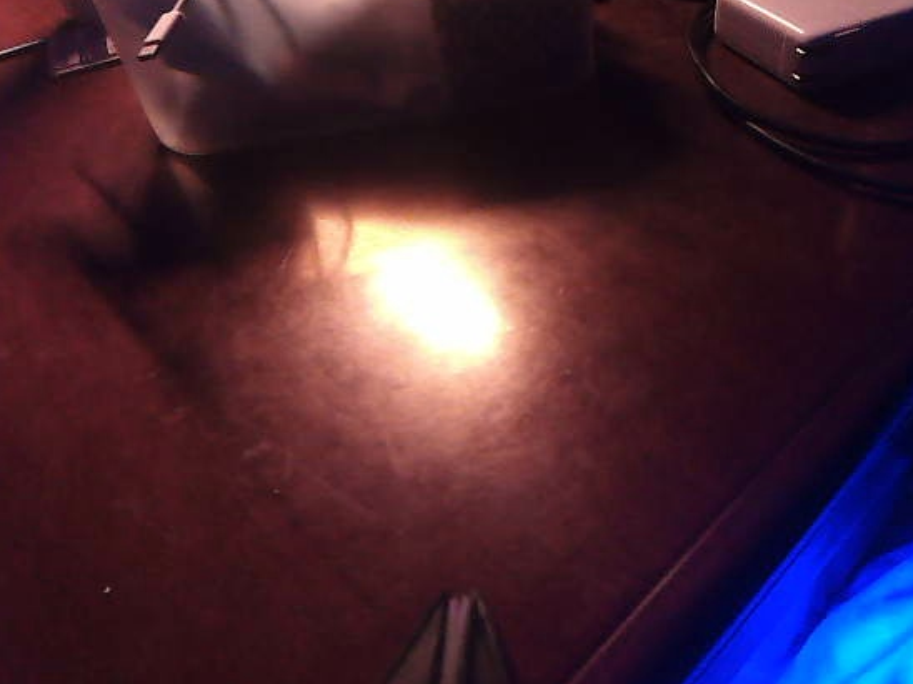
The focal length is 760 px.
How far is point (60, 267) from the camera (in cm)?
30.1
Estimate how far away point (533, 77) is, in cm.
36.3
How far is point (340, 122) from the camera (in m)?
0.359
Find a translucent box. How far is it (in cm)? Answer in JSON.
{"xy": [455, 14], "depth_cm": 33.5}
